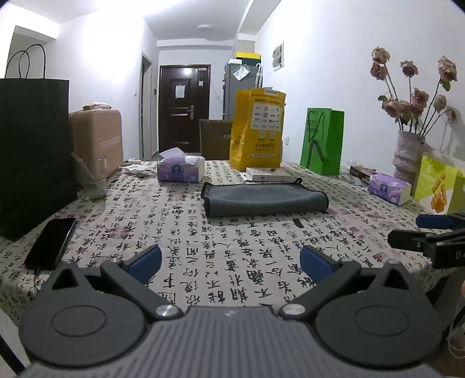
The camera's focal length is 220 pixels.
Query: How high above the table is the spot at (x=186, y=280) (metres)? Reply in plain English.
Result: Measured up from the table, the spot at (x=186, y=280) is at 0.00 m.
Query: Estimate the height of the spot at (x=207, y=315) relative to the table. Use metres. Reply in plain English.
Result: The spot at (x=207, y=315) is 0.15 m above the table.
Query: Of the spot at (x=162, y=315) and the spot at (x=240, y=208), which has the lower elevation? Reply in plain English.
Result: The one that's lower is the spot at (x=240, y=208).
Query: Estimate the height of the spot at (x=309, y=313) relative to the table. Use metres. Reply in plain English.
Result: Measured up from the table, the spot at (x=309, y=313) is at 0.15 m.
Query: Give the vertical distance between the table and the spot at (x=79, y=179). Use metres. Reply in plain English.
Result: The spot at (x=79, y=179) is 0.06 m above the table.
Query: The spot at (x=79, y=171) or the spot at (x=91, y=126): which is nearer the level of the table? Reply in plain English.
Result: Of the spot at (x=79, y=171) and the spot at (x=91, y=126), the spot at (x=79, y=171) is lower.
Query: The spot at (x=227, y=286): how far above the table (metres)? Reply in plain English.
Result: Measured up from the table, the spot at (x=227, y=286) is at 0.00 m.
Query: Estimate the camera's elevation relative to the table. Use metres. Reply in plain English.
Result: The lens's height over the table is 0.21 m.
